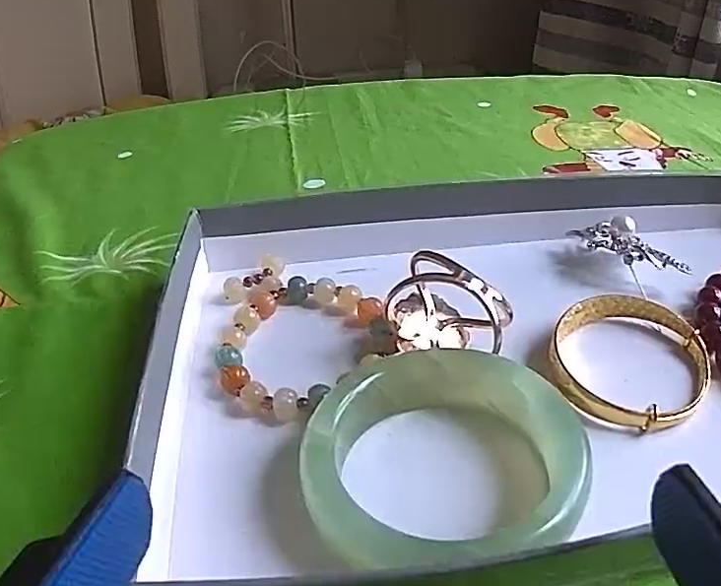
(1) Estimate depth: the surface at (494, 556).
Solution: Approx. 11.5 centimeters
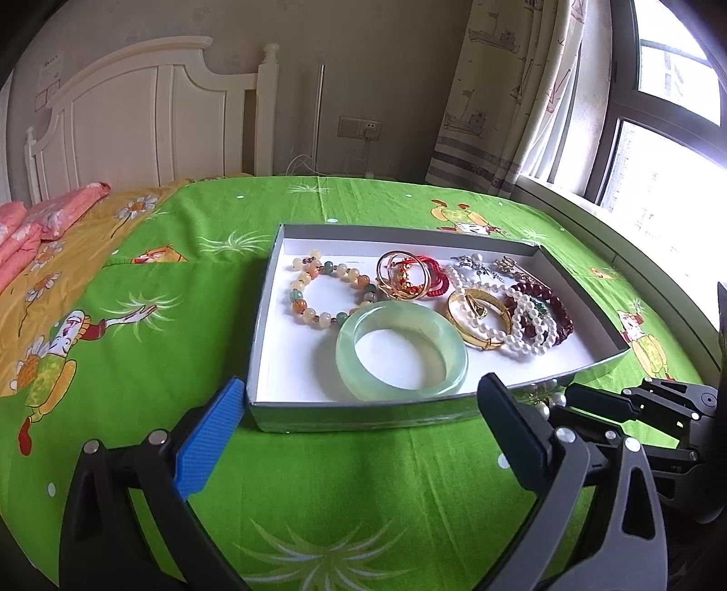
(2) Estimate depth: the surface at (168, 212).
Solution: Approx. 31.3 centimeters
